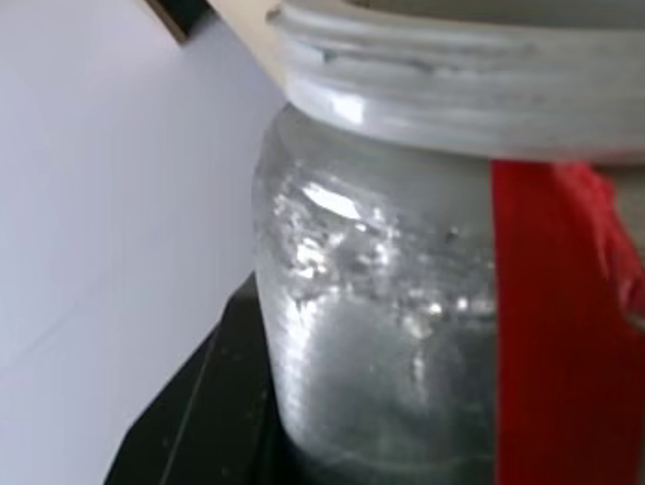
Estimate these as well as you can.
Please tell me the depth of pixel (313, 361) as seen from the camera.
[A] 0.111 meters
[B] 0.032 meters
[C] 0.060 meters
[C] 0.060 meters
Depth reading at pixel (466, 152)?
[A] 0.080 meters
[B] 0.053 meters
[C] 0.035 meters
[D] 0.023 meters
[B] 0.053 meters
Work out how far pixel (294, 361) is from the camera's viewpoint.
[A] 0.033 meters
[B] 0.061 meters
[B] 0.061 meters
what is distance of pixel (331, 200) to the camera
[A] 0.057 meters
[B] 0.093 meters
[A] 0.057 meters
